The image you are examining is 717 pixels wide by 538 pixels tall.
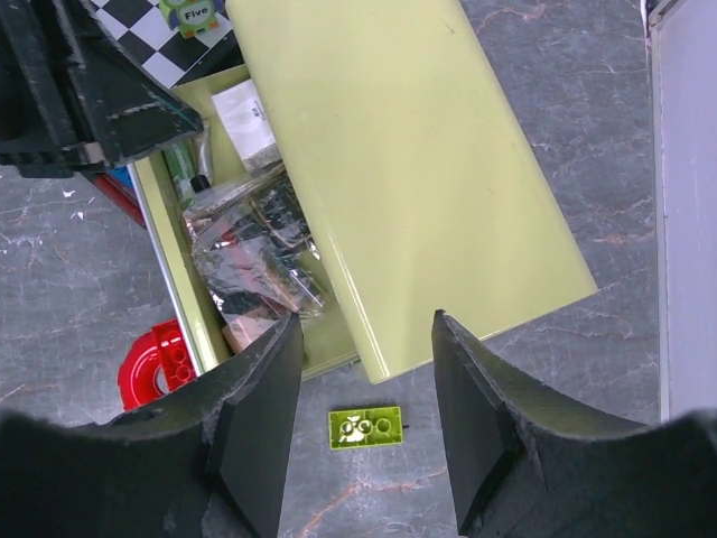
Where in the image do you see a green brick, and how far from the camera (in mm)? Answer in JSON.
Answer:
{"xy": [366, 426], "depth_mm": 434}

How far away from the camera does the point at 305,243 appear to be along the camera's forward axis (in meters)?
0.38

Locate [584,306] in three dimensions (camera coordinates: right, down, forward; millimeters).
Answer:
(232, 38, 489)

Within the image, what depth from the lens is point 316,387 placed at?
45.0cm

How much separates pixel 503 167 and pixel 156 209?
23.5 cm

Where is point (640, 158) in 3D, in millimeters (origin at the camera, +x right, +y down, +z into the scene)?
(317, -124, 532)

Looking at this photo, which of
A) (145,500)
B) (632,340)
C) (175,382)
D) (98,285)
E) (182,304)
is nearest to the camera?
(145,500)

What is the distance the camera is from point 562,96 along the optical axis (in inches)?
21.28

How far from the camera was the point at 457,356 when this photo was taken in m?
0.11

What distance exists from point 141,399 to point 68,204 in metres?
0.20

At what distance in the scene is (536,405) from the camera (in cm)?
7.8

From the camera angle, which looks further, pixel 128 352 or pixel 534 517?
pixel 128 352

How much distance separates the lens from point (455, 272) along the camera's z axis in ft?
0.94

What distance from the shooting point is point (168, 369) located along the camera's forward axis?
42.5 centimetres

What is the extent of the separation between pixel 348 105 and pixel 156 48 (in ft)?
0.89

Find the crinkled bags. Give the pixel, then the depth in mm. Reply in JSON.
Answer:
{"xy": [252, 247], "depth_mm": 370}

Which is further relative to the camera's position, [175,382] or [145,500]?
[175,382]

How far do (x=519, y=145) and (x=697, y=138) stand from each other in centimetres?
37.1

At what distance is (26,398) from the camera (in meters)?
0.43
